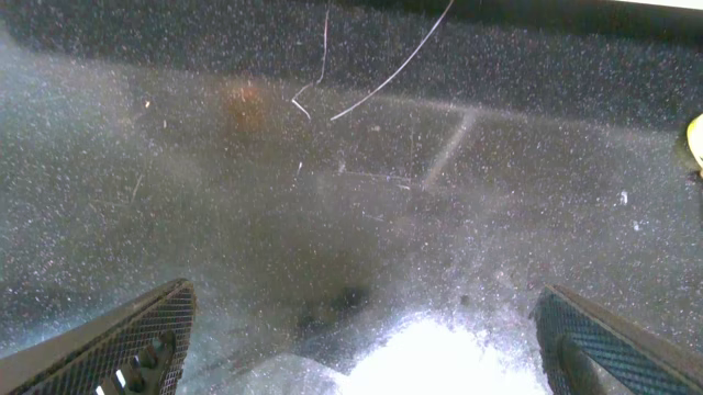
Prompt: Could you estimate how far the spot at pixel column 424, row 218 is from the camera? [centimetres] Roughly is fine.
Response: 28 centimeters.

Prompt: Let me know the depth of the spot at pixel column 186, row 223. [centimetres] Roughly is fine.
Response: 27 centimeters.

Prompt: So how far away from us is the spot at pixel column 317, row 102 in this picture? [centimetres] Roughly is fine.
Response: 31 centimeters.

Prompt: Find the distance between the spot at pixel column 364, row 234 and the camera. [centimetres] Roughly is fine.
Response: 27 centimeters.

Prompt: distance camera the spot at pixel column 17, row 42
[centimetres] Roughly is fine.
Response: 32 centimeters.

